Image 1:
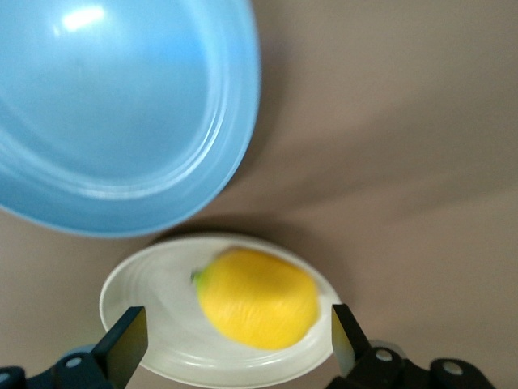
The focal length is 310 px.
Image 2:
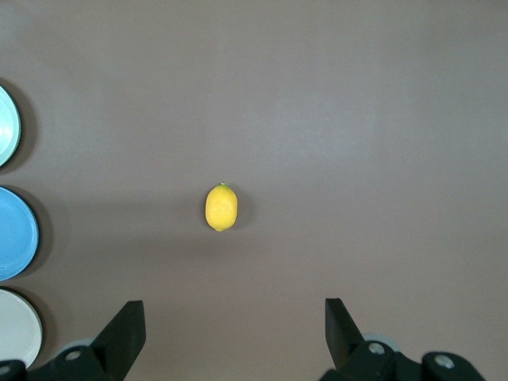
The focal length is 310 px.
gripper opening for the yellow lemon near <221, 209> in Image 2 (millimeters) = 62
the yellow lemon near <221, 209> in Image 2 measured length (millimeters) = 94
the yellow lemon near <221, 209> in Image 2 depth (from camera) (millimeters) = 577
